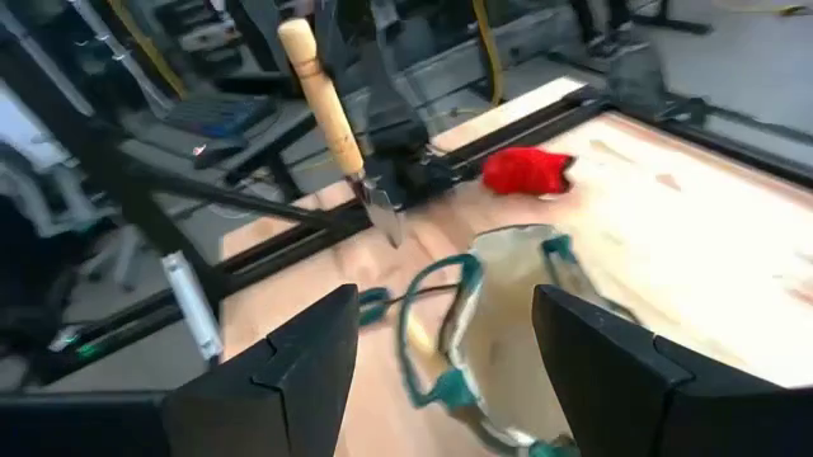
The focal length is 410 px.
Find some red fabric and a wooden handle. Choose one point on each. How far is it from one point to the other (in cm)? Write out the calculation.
Red fabric: pixel (524, 170), depth ~ 58.8 cm
Wooden handle: pixel (295, 32), depth ~ 21.4 cm
Difference across the image ~ 21.9 cm
Depth difference = 58.8 - 21.4 = 37.4 cm
Total distance = sqrt(difference across the image**2 + depth difference**2) = sqrt(21.9**2 + 37.4**2) = 43.3 cm
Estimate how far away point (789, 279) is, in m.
0.404
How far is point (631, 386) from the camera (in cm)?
6.7
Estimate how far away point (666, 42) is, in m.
2.762
